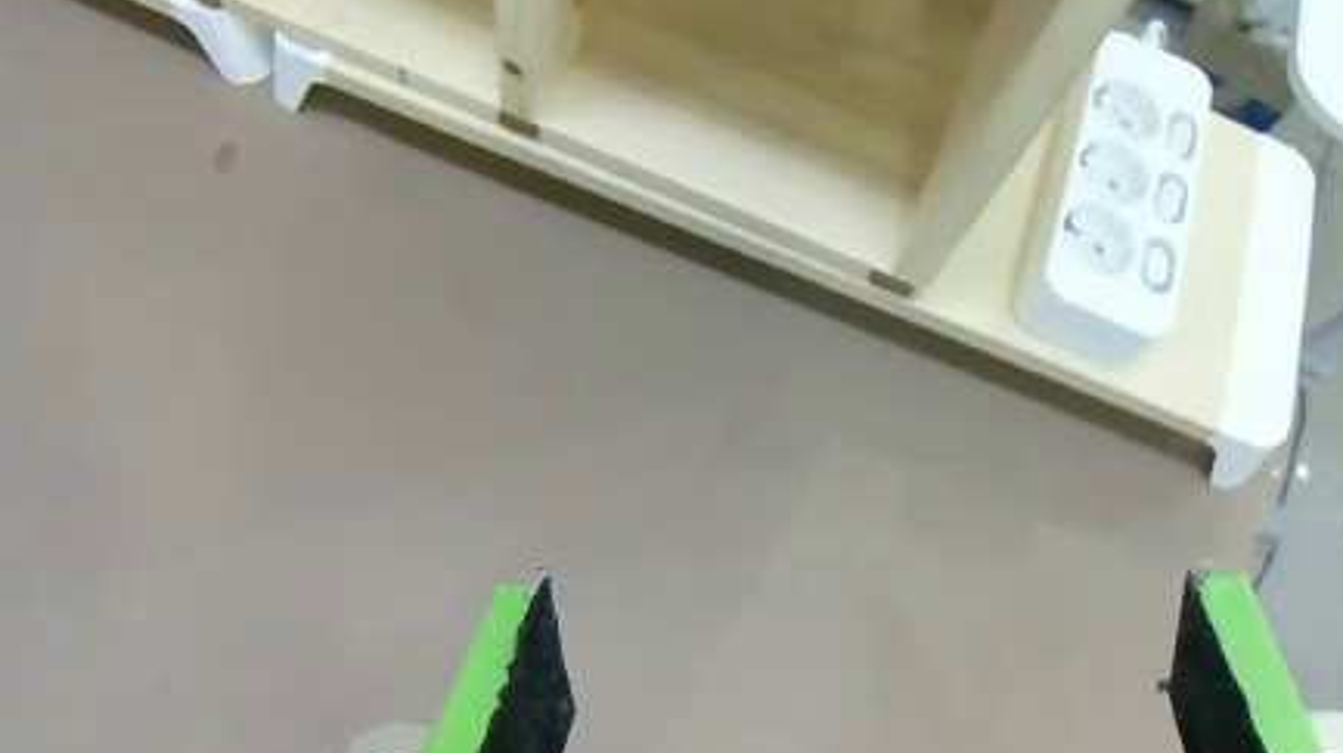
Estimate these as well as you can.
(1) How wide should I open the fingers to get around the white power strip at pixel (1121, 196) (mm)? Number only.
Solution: 75
